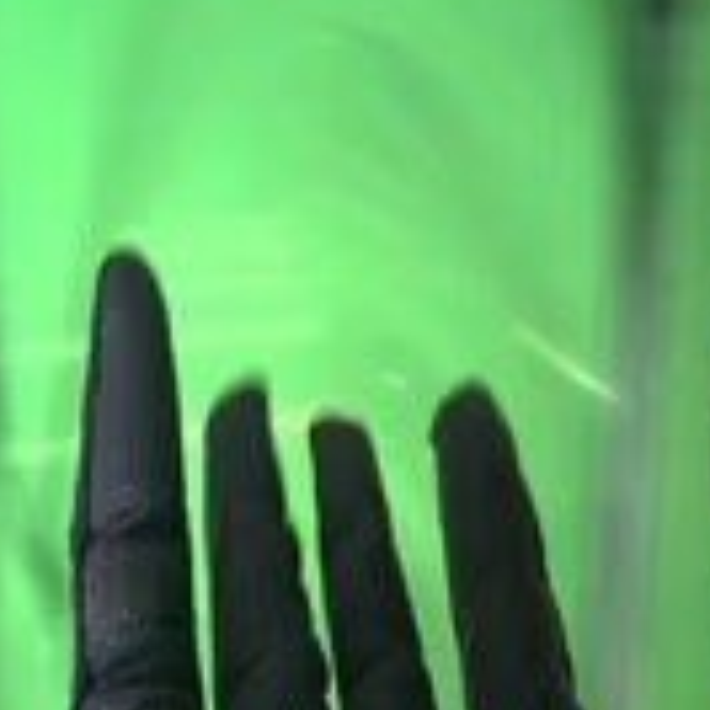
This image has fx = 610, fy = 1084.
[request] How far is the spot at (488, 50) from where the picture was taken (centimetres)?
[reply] About 107.3 centimetres.
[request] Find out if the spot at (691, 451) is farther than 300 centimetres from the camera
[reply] No
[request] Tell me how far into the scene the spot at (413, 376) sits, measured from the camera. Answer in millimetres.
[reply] 1111 millimetres or so.
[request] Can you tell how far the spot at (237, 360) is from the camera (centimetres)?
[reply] It's roughly 104.1 centimetres from the lens.
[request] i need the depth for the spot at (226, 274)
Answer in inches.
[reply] 40.2 inches from the camera.
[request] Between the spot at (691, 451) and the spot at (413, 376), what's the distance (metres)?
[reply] Roughly 0.691 metres in a straight line.
